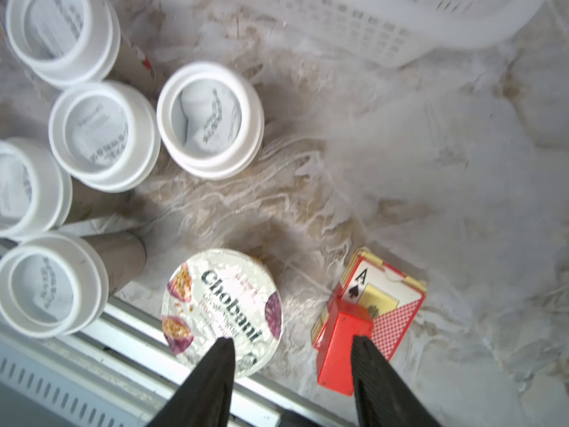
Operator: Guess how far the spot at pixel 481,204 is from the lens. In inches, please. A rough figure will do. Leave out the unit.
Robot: 8
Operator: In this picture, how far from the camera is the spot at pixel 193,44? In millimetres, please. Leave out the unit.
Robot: 238
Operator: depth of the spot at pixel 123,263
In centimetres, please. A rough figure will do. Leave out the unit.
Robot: 22
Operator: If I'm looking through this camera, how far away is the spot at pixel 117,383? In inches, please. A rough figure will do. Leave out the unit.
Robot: 10
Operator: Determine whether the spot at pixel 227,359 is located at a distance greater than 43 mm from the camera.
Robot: yep
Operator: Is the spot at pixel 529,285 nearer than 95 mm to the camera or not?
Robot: nope
